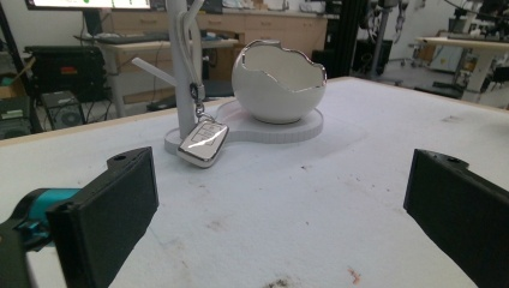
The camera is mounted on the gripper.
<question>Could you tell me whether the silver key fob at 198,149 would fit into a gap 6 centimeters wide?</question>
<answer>Yes.</answer>
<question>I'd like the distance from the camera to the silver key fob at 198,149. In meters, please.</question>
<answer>The silver key fob at 198,149 sits about 0.282 meters away.</answer>
